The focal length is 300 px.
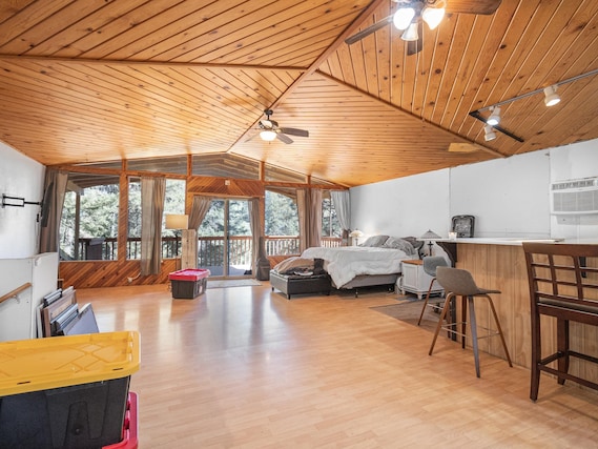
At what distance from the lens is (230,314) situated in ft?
13.6

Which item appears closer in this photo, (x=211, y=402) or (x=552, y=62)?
(x=211, y=402)

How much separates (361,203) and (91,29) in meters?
7.03

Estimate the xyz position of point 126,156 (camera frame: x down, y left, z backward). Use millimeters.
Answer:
(-1417, 3590, -6079)

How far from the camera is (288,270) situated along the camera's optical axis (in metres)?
5.32

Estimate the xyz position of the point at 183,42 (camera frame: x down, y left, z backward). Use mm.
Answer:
(-1446, 925, -2350)

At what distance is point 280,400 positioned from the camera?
6.78ft

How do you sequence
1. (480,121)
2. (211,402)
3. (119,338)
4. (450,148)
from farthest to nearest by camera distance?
1. (450,148)
2. (480,121)
3. (211,402)
4. (119,338)

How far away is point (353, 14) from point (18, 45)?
2472mm

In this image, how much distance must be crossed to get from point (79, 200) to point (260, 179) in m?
3.90

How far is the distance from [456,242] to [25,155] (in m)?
6.38

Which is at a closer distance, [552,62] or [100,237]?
[552,62]

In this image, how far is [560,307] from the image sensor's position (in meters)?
2.01

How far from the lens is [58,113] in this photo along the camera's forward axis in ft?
11.3

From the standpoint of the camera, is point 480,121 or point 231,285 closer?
point 480,121

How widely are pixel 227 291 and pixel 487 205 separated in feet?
15.9

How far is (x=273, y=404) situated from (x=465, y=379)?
59.8 inches

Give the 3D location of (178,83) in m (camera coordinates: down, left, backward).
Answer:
(-1.52, 1.31, -3.18)

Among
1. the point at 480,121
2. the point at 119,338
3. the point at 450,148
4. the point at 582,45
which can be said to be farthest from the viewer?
the point at 450,148

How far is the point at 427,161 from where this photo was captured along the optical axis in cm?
575

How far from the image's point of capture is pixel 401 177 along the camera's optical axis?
704 cm

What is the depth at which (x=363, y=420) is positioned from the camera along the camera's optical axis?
6.13ft

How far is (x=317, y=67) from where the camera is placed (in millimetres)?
3018
